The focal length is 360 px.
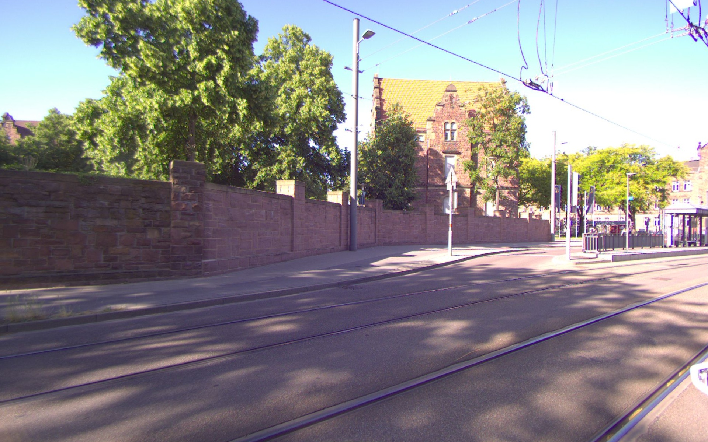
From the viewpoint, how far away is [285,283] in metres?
8.28

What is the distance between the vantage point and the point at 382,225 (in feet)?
71.7

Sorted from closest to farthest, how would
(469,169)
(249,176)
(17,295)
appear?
(17,295) < (249,176) < (469,169)

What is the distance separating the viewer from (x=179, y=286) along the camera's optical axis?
7.63 meters

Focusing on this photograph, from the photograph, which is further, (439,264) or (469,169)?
(469,169)

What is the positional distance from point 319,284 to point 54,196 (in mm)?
5869

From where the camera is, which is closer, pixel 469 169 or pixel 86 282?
pixel 86 282

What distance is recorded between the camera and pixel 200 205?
361 inches

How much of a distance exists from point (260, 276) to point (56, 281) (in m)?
4.14

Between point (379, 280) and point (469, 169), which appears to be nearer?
point (379, 280)

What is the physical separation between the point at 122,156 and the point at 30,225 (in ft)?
27.7

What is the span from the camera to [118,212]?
26.9 ft

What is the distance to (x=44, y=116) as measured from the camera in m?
59.7

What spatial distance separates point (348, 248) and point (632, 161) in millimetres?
48494

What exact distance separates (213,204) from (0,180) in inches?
158

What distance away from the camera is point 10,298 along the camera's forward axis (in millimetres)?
6163

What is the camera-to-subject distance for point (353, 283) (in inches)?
365

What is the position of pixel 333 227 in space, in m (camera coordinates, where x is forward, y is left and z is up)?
(16.23, 1.03, -0.17)

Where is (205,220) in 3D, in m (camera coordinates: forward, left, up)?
(9.25, 3.85, 0.07)

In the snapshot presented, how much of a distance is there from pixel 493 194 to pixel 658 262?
24.9m

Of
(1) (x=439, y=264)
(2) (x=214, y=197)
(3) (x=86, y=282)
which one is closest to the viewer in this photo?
(3) (x=86, y=282)

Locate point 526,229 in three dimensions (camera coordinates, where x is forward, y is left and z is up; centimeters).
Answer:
(3377, -1581, -55)

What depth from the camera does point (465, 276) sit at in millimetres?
10526
